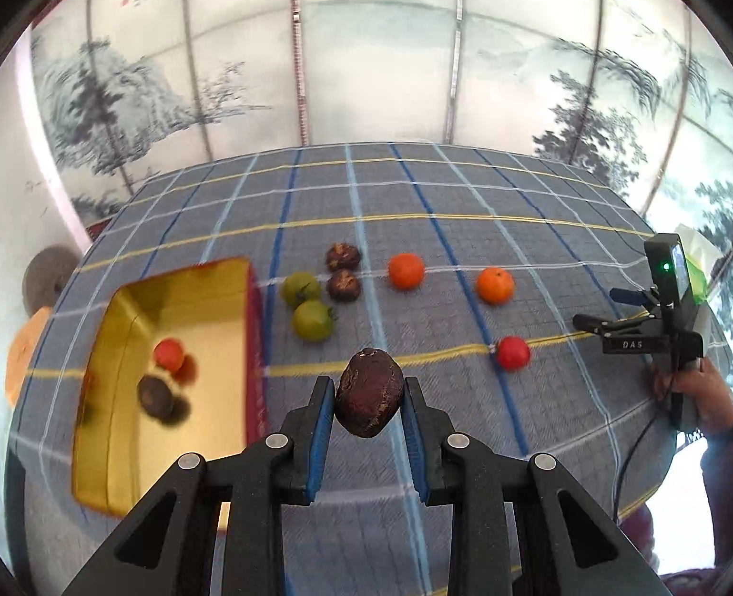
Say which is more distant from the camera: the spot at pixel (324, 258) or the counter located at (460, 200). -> the counter located at (460, 200)
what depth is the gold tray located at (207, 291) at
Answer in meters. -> 0.284 m
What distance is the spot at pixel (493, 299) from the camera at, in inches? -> 11.0 in
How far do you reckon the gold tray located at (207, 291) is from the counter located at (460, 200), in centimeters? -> 38.4 cm
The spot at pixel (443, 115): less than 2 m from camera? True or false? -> true
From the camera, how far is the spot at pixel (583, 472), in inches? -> 6.5 in
